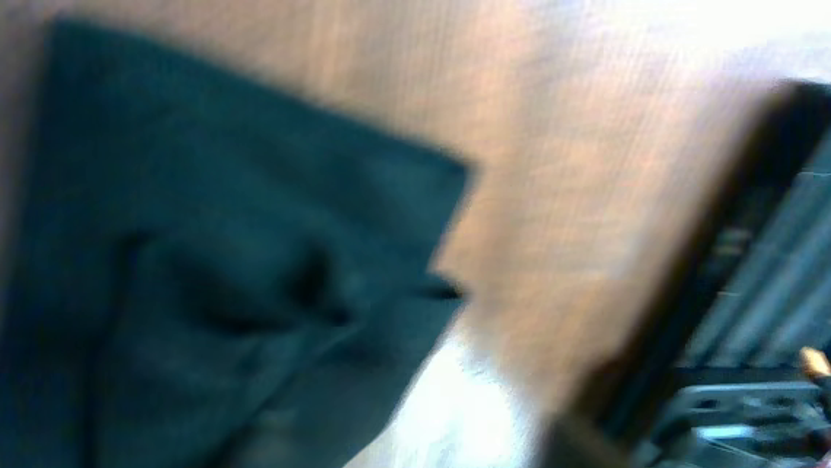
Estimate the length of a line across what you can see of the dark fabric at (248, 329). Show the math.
Actual size ≈ 12.8 cm
Edges: (15, 272), (415, 370)
Apparent size = √((415 − 15)² + (370 − 272)²) = 412 px
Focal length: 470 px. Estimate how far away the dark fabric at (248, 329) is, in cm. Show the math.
Depth = focal length × actual size / apparent size = 470 × 12.8 / 412 = 14.6 cm
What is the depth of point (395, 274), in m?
0.154
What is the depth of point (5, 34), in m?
0.098
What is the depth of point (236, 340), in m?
0.154
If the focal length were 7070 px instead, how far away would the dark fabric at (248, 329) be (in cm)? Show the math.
Depth = focal length × actual size / apparent size = 7070 × 12.8 / 412 = 219.7 cm
